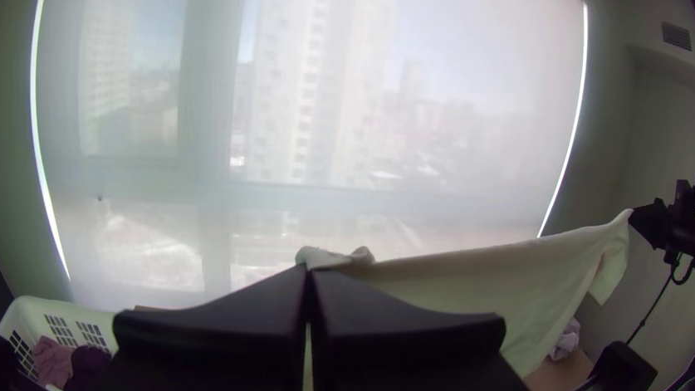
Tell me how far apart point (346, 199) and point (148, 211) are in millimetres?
532

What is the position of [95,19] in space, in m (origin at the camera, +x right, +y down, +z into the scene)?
(-0.584, -0.437, 0.381)

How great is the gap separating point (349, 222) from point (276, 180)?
9.45 inches

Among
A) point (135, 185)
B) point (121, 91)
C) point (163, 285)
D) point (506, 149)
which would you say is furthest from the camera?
point (506, 149)

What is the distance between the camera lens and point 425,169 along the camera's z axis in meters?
0.793

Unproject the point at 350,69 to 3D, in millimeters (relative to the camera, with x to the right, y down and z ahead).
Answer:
(14, -295, 627)

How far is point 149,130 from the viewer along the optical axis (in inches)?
21.32

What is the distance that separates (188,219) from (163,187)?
0.106 m

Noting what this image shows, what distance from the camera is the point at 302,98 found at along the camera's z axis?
0.625m

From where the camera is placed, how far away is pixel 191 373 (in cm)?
3.7

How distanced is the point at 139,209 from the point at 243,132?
1.160 feet

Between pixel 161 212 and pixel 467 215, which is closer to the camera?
pixel 161 212

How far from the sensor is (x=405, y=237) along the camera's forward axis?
0.880 m

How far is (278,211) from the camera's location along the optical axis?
715mm

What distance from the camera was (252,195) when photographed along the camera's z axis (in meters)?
0.679

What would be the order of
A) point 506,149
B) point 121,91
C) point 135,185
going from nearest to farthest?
point 121,91 → point 135,185 → point 506,149

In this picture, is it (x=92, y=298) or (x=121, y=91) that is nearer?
(x=121, y=91)

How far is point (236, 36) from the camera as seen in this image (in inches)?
20.69

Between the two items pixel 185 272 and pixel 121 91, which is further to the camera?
pixel 185 272

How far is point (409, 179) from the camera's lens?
79.4 centimetres

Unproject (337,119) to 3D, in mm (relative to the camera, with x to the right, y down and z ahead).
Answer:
(-21, -182, 666)

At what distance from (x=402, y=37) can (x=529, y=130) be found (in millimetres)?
560

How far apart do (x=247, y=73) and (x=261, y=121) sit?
11.7 cm
